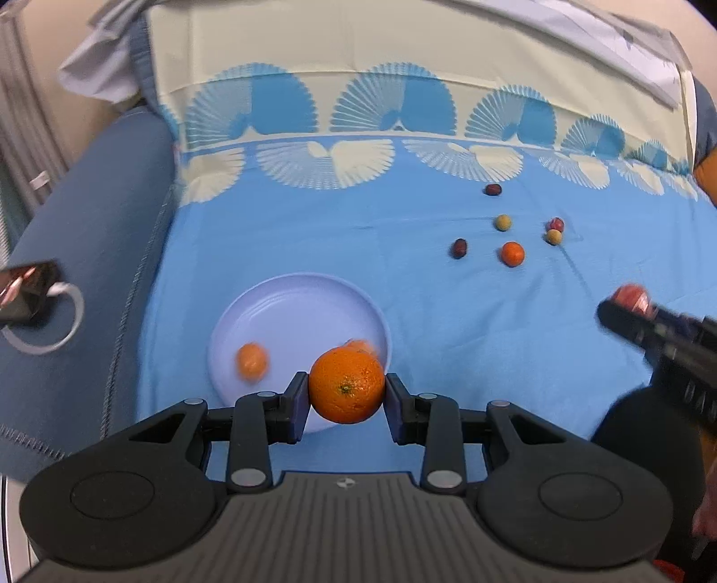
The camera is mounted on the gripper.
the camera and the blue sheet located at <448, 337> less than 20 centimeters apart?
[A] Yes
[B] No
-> B
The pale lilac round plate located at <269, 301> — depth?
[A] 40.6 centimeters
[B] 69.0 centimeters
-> A
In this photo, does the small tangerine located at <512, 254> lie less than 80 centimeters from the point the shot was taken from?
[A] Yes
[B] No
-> A
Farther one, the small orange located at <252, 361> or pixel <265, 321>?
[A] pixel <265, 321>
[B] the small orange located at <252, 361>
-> A
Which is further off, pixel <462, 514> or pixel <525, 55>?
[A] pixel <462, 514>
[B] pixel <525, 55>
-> B
